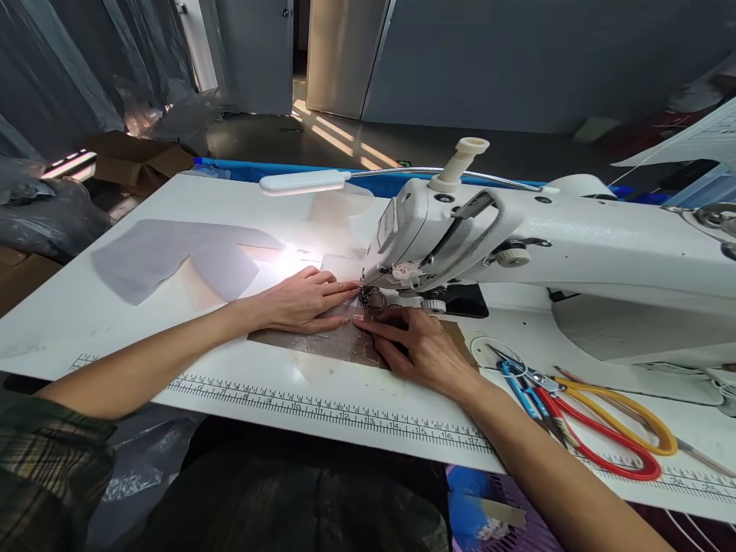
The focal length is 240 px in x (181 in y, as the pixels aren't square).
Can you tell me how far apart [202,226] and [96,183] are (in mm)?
1964

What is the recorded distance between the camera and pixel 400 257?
200 mm

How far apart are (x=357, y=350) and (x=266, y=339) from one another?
114 mm

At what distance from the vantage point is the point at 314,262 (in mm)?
382

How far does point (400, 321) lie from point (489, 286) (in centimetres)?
20.1

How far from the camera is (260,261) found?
352 millimetres

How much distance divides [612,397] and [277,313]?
0.39m

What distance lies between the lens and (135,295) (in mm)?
258

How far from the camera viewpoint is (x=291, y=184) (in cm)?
20.9

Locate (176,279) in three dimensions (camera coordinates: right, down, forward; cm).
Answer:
(-28.0, 0.8, 29.2)

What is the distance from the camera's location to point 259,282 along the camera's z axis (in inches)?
12.94

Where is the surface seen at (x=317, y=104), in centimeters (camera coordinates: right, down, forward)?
(-70.1, -317.7, 319.0)

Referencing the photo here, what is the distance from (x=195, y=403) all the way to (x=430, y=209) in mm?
322

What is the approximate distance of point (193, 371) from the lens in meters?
0.23

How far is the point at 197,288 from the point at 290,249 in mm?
168

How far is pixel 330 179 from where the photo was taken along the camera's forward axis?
0.23 m

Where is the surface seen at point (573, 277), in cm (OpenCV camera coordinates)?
(13.2, 0.1, 21.4)

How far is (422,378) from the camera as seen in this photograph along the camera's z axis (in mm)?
282
